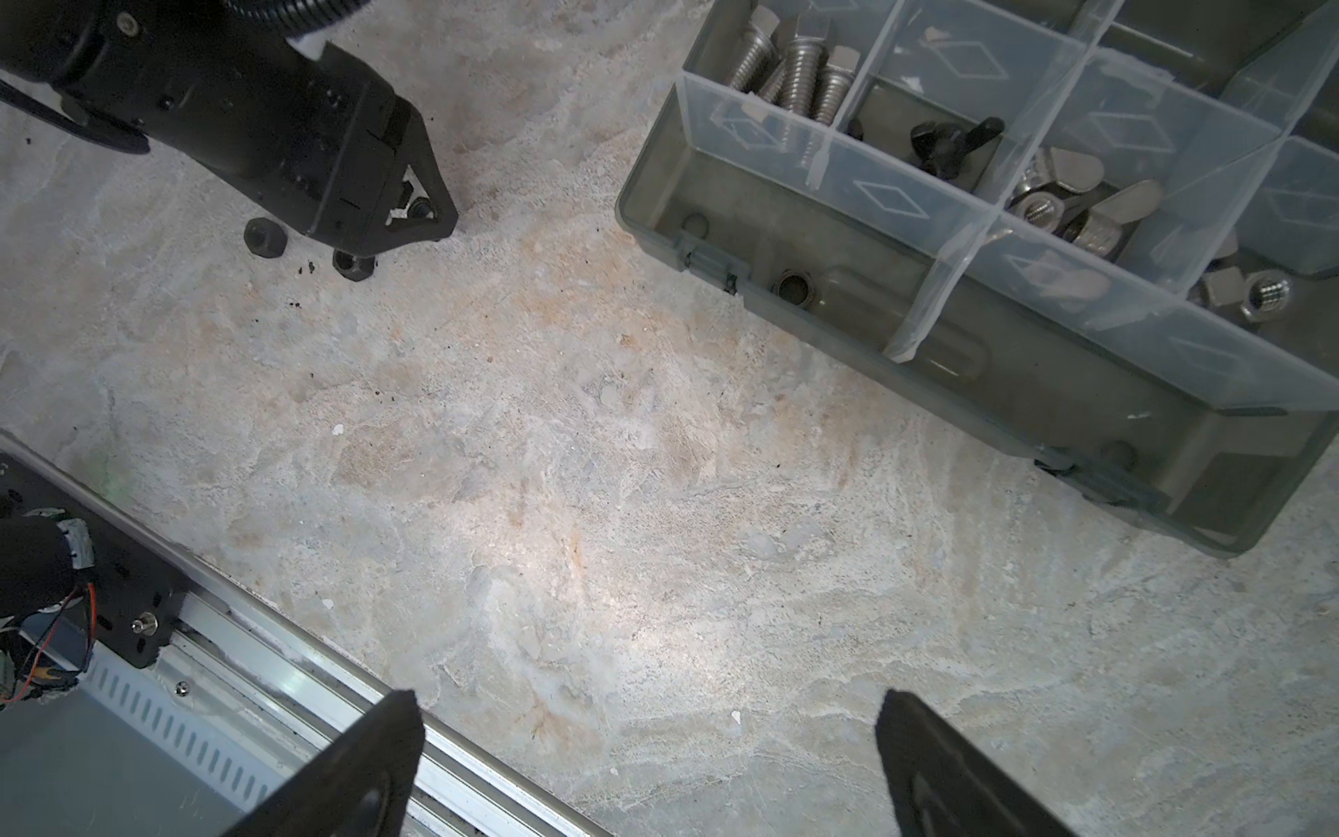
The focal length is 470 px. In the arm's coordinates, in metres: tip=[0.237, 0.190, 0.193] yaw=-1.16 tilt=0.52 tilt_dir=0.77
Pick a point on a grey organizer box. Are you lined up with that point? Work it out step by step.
Grey organizer box: at (1174, 408)
Where the gripper would land: (703, 547)
Offset right in the picture ≈ 0.226 m
Offset up in the picture ≈ 0.071 m
Picture right, in the arm's axes = (cos(yaw), sin(yaw)) = (cos(-1.16), sin(-1.16)) = (0.399, -0.917)
Picture up, in the arm's axes = (-sin(yaw), cos(yaw)) = (0.917, 0.399)
Move = offset right × picture right + offset up × picture up = 0.226 × (0.399, -0.917) + 0.071 × (0.917, 0.399) = (0.155, -0.179) m
New position = tip + move = (0.237, 0.190) + (0.155, -0.179) = (0.392, 0.011) m
Length of the move = √(0.155² + (-0.179)²) = 0.237 m
Lined up (within 0.02 m)? 0.237 ≥ 0.02, so no
